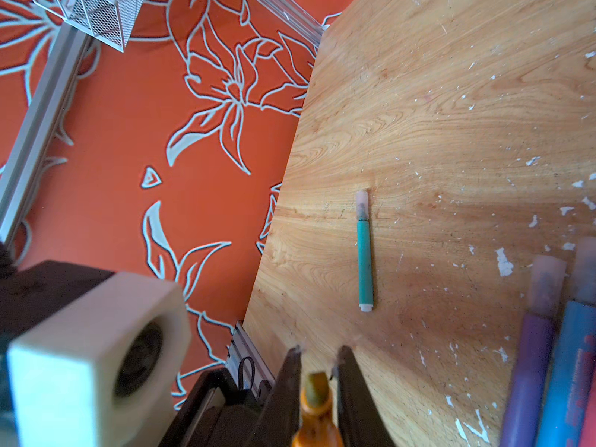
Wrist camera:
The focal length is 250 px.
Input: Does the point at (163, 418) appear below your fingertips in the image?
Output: Yes
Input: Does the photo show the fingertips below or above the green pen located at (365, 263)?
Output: Below
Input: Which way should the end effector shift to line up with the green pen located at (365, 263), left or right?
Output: Right
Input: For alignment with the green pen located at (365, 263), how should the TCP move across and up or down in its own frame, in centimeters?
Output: 5.5 cm right and 8.6 cm down
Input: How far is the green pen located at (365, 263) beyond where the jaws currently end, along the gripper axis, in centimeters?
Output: 17.1 cm
